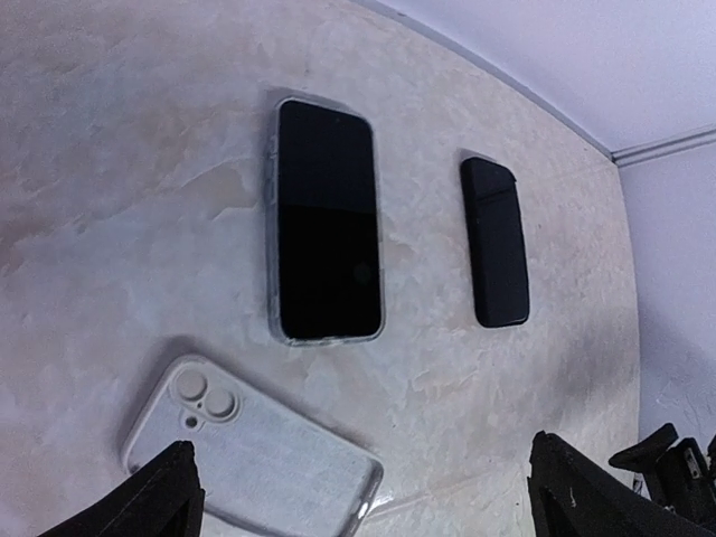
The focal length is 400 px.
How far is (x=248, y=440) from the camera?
7.57 inches

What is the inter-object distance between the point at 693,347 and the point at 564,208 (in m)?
0.489

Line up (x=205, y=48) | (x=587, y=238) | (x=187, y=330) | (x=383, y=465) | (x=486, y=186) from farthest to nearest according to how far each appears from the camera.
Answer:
(x=587, y=238)
(x=486, y=186)
(x=383, y=465)
(x=205, y=48)
(x=187, y=330)

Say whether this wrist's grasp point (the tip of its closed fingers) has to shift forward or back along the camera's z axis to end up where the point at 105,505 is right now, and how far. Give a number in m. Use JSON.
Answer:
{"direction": "back", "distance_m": 0.036}

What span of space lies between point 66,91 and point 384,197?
0.710 feet

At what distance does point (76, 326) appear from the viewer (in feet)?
0.500

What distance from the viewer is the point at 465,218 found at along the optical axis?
1.079ft

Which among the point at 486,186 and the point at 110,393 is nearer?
the point at 110,393

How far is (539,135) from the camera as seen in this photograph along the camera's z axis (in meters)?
0.455

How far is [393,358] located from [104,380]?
179 mm

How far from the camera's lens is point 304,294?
217 mm

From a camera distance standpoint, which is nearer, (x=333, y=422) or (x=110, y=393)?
(x=110, y=393)

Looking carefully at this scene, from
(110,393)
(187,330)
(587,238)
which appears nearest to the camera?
(110,393)

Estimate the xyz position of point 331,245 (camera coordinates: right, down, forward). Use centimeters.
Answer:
(-1.6, -1.4, 23.0)

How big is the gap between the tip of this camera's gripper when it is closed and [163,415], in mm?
124

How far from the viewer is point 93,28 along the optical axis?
163 mm

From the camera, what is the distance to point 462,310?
311mm

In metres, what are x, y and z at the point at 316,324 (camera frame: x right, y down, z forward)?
(-0.024, 0.031, 0.219)

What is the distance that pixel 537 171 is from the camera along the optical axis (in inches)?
17.00

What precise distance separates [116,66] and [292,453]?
0.241 m

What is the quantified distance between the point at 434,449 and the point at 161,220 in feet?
0.797

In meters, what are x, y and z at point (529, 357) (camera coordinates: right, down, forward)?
(0.172, 0.089, 0.366)

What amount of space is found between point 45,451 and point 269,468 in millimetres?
121

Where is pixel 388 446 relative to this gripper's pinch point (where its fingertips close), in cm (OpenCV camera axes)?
(1.9, 7.0, 15.6)

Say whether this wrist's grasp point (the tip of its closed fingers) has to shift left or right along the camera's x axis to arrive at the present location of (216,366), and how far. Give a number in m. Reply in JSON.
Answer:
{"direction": "left", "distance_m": 0.075}

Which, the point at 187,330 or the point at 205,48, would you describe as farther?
the point at 205,48

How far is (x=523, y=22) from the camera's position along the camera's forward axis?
0.343 metres
